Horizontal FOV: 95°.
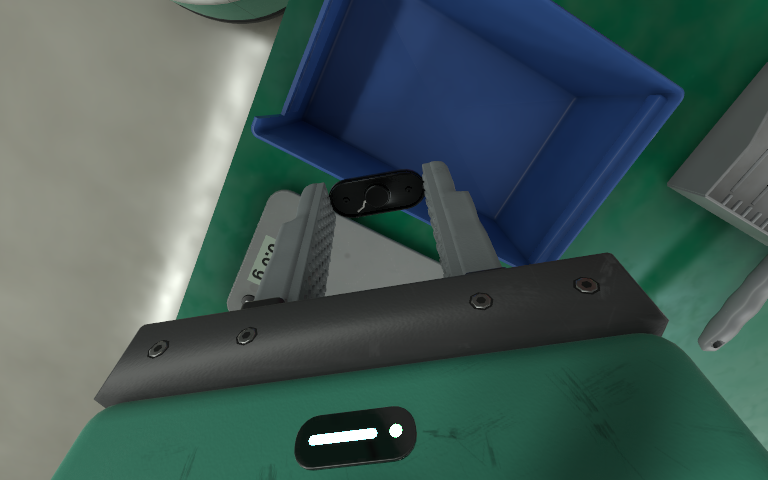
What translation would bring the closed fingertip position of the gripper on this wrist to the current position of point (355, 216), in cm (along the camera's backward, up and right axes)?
(-0.3, -1.1, -1.0)

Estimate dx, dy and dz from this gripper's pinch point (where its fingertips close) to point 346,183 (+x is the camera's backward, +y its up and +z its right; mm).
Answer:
(8, 3, -13)

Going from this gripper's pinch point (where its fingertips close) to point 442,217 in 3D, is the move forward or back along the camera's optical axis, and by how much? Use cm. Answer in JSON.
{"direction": "back", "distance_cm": 4.3}

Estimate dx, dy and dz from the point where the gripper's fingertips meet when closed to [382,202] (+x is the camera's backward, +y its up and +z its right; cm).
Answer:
(0.2, -0.5, 0.3)

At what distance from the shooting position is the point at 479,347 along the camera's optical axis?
64mm

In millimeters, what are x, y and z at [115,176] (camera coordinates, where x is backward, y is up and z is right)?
(-1112, 200, -847)

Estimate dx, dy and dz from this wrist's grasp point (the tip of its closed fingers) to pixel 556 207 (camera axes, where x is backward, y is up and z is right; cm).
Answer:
(-12.4, 0.4, 14.4)

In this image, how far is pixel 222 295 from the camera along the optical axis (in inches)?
16.45

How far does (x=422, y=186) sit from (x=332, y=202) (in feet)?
0.137

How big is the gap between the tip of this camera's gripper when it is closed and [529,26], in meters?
0.179

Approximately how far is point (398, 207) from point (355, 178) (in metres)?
0.025

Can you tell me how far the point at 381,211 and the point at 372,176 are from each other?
1.8 centimetres

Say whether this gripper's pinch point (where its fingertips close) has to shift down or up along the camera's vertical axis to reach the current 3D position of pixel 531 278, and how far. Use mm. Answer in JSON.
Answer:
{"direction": "down", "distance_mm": 30}

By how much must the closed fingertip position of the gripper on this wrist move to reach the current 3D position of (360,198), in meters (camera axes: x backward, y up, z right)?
(0.001, -0.003, -0.008)

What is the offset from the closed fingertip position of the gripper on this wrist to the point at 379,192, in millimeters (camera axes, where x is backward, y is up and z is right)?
(5, -1, 1)

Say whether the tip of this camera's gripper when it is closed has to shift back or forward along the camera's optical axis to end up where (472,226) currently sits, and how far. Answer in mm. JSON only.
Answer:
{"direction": "back", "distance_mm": 51}

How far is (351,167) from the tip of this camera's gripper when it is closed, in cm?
11.7

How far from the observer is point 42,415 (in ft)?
4.896

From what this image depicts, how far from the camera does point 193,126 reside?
1.055 metres

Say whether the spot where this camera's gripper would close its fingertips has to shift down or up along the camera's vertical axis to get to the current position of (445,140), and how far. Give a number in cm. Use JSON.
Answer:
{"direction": "up", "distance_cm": 7.5}
